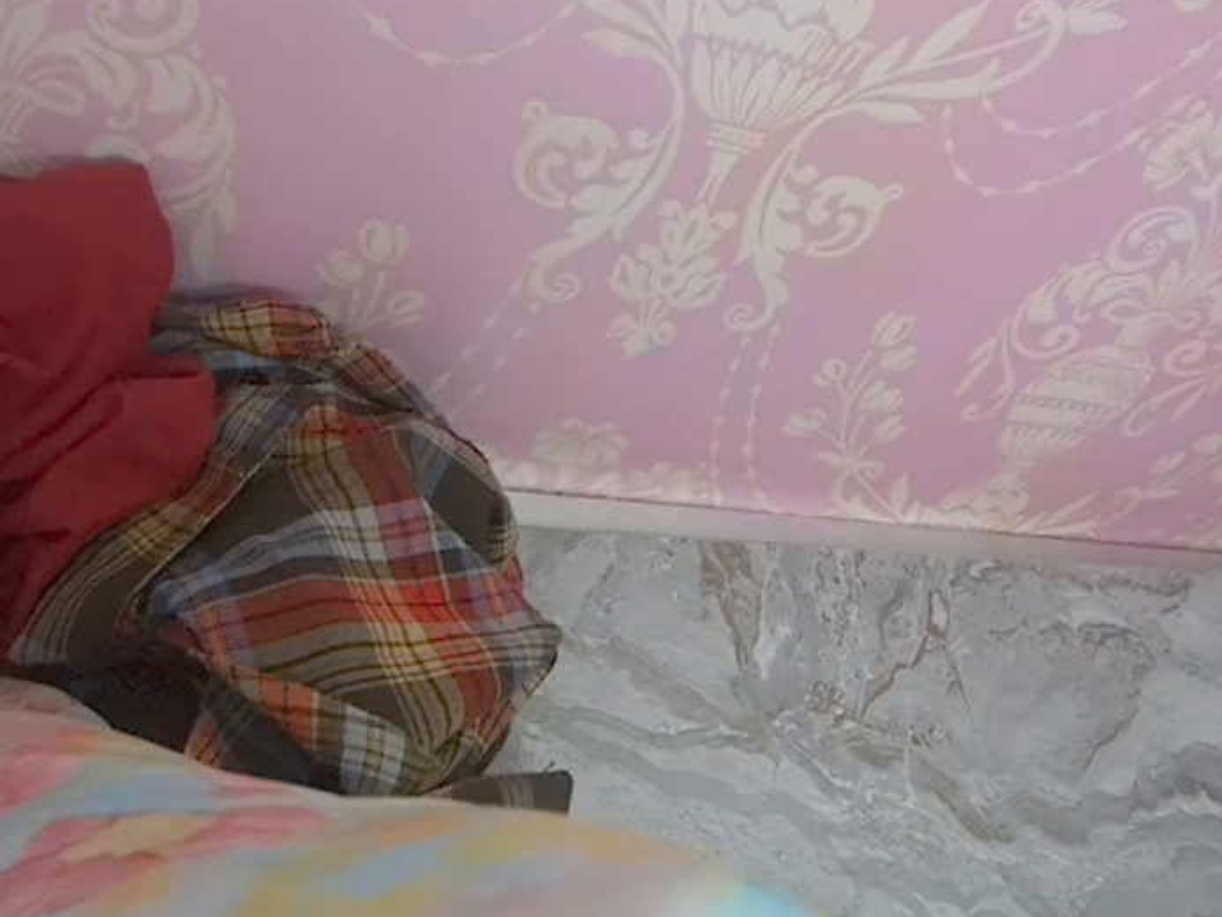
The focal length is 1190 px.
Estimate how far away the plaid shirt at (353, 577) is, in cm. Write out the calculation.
Physical size ≈ 15.1 cm
Opposite edges: (172, 497), (550, 664)
Size in pixels = √((550 − 172)² + (664 − 497)²) = 413 px
Distance = focal length × physical size / size in pixels = 1190 × 15.1 / 413 = 43.5 cm
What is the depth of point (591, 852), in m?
0.104
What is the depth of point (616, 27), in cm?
45.6
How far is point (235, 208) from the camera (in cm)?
48.4
